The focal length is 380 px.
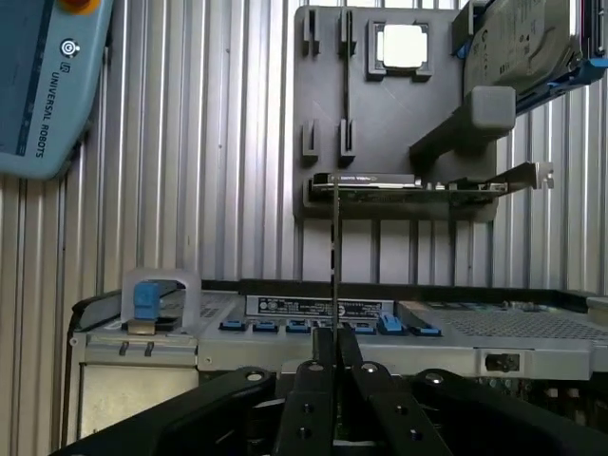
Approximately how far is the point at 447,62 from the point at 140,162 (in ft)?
1.078

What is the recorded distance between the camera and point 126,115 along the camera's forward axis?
378mm

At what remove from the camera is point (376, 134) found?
374 mm

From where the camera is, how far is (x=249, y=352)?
208 mm

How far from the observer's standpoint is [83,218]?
0.373 meters

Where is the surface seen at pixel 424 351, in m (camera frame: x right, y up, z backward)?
(0.068, -0.068, -0.210)

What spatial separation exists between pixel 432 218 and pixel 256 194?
0.182m

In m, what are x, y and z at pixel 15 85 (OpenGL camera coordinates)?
(-0.263, 0.135, -0.338)

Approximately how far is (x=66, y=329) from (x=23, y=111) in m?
0.210

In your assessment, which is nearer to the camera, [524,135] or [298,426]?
[298,426]

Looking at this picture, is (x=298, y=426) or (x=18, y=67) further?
(x=18, y=67)

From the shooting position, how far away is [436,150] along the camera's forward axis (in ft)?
1.100

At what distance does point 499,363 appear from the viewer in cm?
21.3

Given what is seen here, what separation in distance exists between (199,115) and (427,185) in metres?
0.234

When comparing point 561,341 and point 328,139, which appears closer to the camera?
point 561,341

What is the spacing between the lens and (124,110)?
378 mm

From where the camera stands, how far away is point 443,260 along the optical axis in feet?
1.264

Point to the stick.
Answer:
(335, 257)
